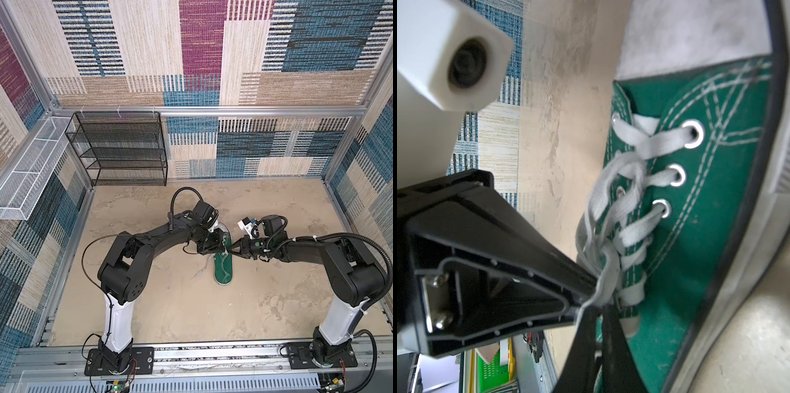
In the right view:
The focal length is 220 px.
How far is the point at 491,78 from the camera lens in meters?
0.092

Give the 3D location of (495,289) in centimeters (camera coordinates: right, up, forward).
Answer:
(-5.3, -4.7, 12.1)

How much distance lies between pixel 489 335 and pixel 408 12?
0.117 meters

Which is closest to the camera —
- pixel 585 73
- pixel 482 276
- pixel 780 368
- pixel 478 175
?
pixel 780 368

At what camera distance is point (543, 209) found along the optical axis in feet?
1.317

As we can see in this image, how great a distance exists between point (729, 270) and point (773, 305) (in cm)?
2.9

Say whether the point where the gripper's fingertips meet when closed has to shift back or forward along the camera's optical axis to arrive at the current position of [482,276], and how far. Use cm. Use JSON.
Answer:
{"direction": "forward", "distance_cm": 1.9}

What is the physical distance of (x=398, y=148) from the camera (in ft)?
0.298

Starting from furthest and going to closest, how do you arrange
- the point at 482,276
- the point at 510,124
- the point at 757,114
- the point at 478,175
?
the point at 510,124 → the point at 478,175 → the point at 482,276 → the point at 757,114

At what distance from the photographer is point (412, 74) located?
0.230ft

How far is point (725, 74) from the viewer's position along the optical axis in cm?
6.6

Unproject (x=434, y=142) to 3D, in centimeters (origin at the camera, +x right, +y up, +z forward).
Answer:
(-7.4, 2.4, 10.5)

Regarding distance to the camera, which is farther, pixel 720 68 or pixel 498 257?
pixel 498 257

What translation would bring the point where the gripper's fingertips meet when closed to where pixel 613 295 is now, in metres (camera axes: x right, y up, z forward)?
(0.008, 0.008, 0.004)

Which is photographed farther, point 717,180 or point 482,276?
point 482,276

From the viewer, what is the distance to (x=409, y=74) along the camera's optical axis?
2.78 inches

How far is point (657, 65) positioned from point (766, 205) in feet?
0.199

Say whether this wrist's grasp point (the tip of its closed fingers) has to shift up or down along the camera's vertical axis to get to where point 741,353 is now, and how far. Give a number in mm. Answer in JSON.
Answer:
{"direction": "down", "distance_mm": 18}

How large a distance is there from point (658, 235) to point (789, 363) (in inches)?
2.56

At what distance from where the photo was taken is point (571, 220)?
0.283 meters

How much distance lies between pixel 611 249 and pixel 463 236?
6.1 cm

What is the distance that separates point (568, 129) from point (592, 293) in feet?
0.726

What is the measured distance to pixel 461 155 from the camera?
2.090ft

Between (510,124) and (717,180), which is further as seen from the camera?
(510,124)

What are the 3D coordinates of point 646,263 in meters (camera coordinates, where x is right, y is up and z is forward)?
(0.026, -0.031, 0.108)

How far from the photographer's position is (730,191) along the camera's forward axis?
0.074m

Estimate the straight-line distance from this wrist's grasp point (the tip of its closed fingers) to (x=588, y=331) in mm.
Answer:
19
